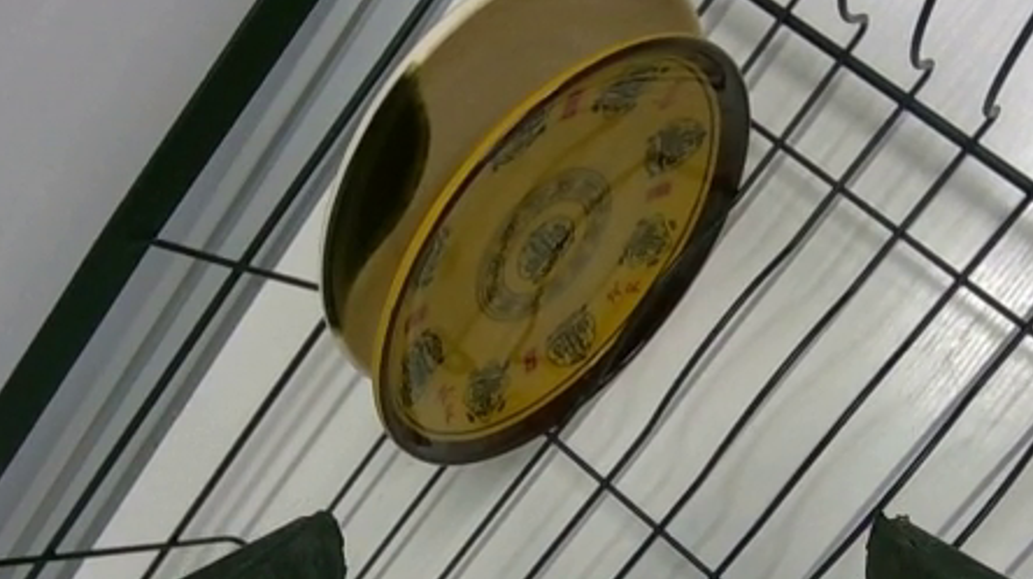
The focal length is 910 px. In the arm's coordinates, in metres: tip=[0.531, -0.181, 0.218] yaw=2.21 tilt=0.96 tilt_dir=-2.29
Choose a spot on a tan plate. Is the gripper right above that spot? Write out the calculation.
Tan plate: pixel (568, 5)
Going straight down, the gripper lands at: (774, 507)
Gap right in the image: about -0.030 m
Gap up in the image: about 0.128 m
Image right, in the arm's axes = (cos(yaw), sin(yaw)) = (cos(2.21), sin(2.21)) = (-0.597, 0.803)
Image up, in the arm's axes = (-sin(yaw), cos(yaw)) = (-0.803, -0.597)
Move = gap right * image right + gap up * image up = -0.030 * (-0.597, 0.803) + 0.128 * (-0.803, -0.597) = (-0.085, -0.101) m
Goal = tip + move = (0.531, -0.181) + (-0.085, -0.101) = (0.446, -0.282) m
Length of the move = sqrt((-0.085)^2 + (-0.101)^2) = 0.132 m
Lined up (within 0.02 m)? 0.132 >= 0.02, so no
